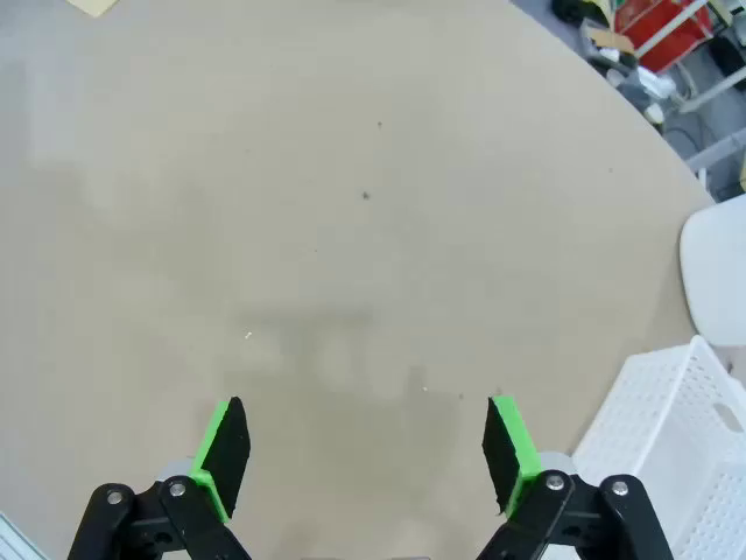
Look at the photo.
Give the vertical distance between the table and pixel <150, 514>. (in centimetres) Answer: Relative to the table, the height of pixel <150, 514> is 16 cm.
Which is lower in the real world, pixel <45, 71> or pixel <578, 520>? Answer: Of pixel <45, 71> and pixel <578, 520>, pixel <45, 71> is lower.
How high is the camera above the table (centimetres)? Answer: The lens's height over the table is 25 cm.
